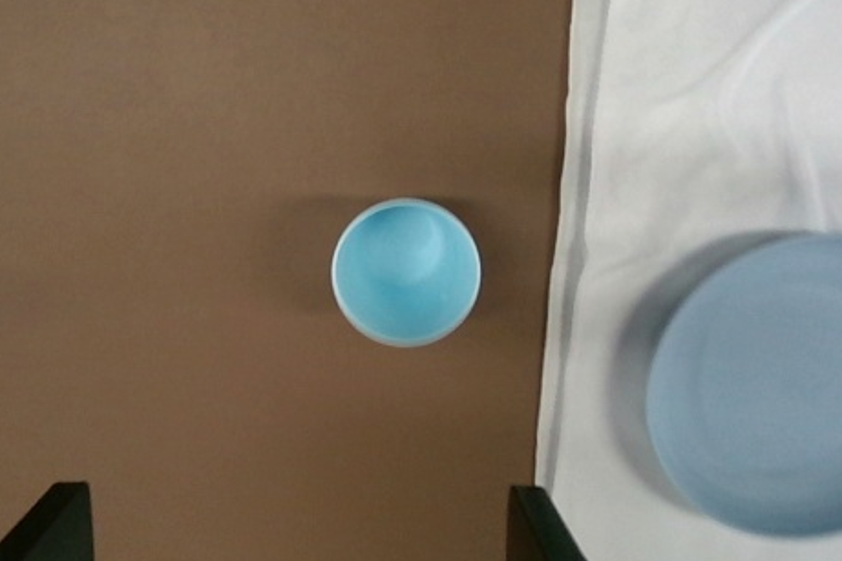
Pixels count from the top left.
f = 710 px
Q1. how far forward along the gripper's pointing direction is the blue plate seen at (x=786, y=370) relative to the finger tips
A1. Projected onto the approach axis, the distance from the fingertips to the blue plate seen at (x=786, y=370) comes to 27.6 centimetres.

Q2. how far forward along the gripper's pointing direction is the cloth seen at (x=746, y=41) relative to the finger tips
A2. Projected onto the approach axis, the distance from the fingertips to the cloth seen at (x=746, y=41) comes to 26.1 centimetres.

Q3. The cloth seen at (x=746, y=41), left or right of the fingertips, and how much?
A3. To line the gripper up with the cloth seen at (x=746, y=41), it needs to move 24.4 centimetres to the right.

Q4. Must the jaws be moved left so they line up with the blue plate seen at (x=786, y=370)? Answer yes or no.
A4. No

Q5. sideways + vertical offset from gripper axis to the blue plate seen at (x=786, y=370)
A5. The sideways and vertical offset from the gripper's axis to the blue plate seen at (x=786, y=370) is 28.8 centimetres to the right and 3.2 centimetres down.

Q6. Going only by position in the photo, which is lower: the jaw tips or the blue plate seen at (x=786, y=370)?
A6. In the photo, the jaw tips appear lower than the blue plate seen at (x=786, y=370).

